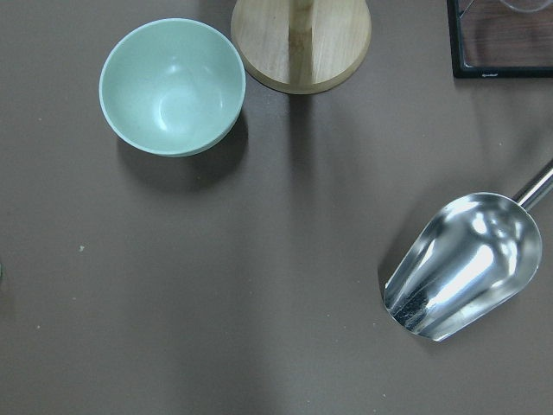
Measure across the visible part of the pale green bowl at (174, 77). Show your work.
Real span: about 13.3 cm
Edges: (99, 87), (244, 87)
Span in the image = 244 - 99 = 145 px
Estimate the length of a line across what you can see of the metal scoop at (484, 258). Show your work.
Real span: about 9.8 cm
Edges: (449, 203), (509, 297)
Span in the image = sqrt((509 - 449)^2 + (297 - 203)^2) = 112 px
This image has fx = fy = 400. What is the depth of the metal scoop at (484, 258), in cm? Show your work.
Distance = focal length * real span / span in the image = 400 * 9.8 / 112 = 35.0 cm
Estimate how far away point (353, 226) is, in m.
0.40
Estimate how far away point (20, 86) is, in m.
0.43
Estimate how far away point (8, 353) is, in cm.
38.0
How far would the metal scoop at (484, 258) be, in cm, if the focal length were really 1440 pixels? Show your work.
Distance = focal length * real span / span in the image = 1440 * 9.8 / 112 = 126.0 cm
